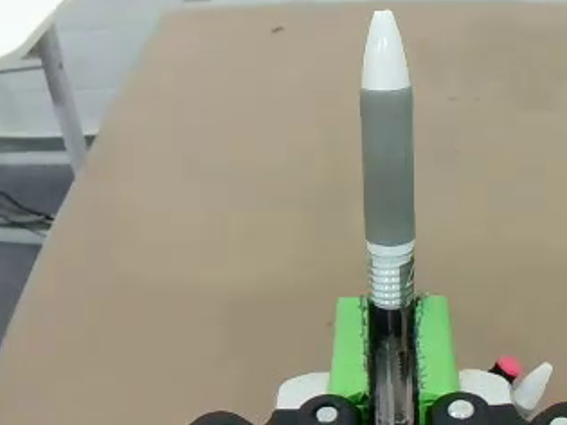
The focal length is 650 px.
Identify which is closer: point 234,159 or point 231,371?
point 231,371

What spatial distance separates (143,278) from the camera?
0.42m

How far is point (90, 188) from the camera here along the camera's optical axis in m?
0.49

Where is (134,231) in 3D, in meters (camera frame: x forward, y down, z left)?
(0.450, 0.014, 0.105)

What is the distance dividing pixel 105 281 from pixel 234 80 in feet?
0.82

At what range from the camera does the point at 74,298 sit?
407mm

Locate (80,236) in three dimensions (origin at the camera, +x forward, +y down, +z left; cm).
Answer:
(44.9, 1.8, 14.5)

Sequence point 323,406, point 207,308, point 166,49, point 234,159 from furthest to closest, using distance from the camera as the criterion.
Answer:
point 166,49, point 234,159, point 207,308, point 323,406

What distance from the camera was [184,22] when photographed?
698mm

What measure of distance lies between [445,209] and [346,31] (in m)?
0.28

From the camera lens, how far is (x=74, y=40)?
5.980 feet

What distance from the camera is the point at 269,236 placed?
17.17 inches

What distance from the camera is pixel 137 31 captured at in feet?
5.87

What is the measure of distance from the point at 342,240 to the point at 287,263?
4.1 cm

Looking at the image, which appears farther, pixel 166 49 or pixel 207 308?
pixel 166 49

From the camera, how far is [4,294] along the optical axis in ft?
5.13

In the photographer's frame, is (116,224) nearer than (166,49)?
Yes

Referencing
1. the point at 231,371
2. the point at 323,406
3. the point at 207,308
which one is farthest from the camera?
the point at 207,308

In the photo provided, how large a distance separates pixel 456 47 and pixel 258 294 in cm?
34.9

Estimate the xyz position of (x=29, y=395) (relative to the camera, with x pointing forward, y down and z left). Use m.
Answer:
(0.352, 0.107, 0.149)

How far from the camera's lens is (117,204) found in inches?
18.61

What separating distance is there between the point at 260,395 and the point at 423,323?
229mm

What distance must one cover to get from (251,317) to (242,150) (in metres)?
0.17
